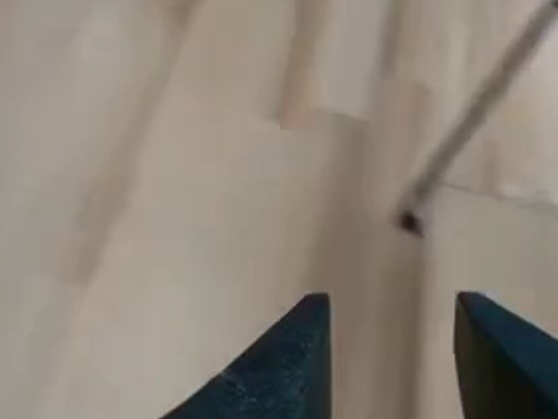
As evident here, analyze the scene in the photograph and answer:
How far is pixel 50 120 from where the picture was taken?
387 mm

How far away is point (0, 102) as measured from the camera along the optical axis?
386mm

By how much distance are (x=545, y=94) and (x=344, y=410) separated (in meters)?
0.309

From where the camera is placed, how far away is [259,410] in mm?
66

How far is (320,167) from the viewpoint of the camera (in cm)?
41.0

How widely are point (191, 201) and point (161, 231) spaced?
0.026m

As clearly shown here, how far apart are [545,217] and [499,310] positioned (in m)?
0.302

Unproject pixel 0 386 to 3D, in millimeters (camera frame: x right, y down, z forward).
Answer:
(-128, 82, 309)

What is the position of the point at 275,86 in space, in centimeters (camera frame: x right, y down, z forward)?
(-0.2, -8.3, 43.6)

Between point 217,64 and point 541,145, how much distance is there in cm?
24.4

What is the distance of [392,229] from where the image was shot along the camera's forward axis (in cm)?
39.8

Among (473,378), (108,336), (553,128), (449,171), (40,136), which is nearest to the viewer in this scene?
(473,378)

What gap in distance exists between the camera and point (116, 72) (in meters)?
0.414

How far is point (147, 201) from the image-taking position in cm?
37.3

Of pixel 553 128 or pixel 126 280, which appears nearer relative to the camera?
pixel 126 280

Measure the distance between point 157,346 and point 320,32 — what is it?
0.261m

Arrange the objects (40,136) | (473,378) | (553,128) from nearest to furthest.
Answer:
1. (473,378)
2. (40,136)
3. (553,128)

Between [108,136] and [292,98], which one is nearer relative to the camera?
[108,136]

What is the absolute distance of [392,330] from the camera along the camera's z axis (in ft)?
1.191

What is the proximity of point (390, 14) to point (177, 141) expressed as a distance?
8.39 inches

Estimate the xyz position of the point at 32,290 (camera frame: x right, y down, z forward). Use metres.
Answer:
(-0.122, 0.041, 0.334)

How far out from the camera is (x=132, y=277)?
34.8 centimetres
